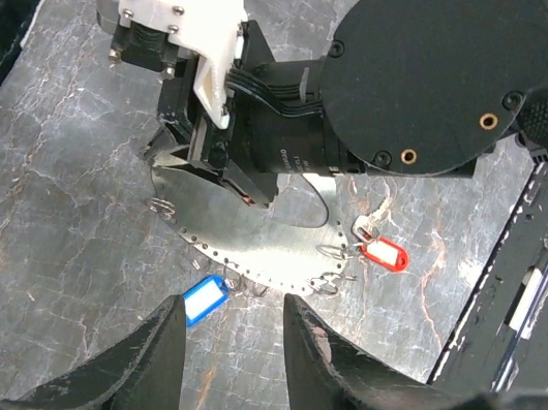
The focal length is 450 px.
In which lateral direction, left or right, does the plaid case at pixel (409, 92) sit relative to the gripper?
I can't answer that: there isn't a plaid case in the photo.

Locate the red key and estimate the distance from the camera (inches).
(385, 254), 15.0 in

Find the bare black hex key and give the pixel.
There isn't a bare black hex key in this view.

